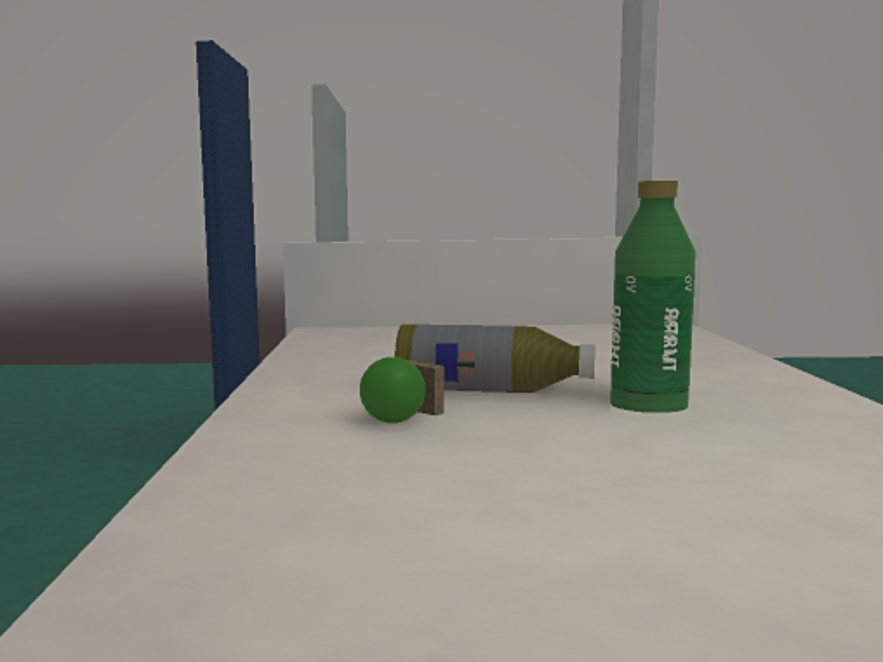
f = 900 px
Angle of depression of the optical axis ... 8 deg
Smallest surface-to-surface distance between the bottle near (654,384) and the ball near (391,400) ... 16.2 cm
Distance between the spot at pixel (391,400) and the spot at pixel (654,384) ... 21.3 cm
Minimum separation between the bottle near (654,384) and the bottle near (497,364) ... 1.7 cm
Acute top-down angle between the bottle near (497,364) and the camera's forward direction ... 79 deg
